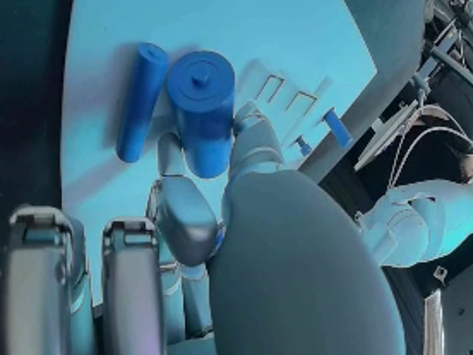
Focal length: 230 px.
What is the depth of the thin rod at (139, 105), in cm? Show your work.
Real size ≈ 5.0 cm
Opposite edges: (126, 162), (155, 45)
Size in pixels = √((155 − 126)² + (162 − 45)²) = 121 px
Distance from the camera = focal length × real size / size in pixels = 230 × 5.0 / 121 = 9.5 cm
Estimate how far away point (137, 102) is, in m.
0.10
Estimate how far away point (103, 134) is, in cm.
11.3
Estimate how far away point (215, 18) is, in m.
0.10
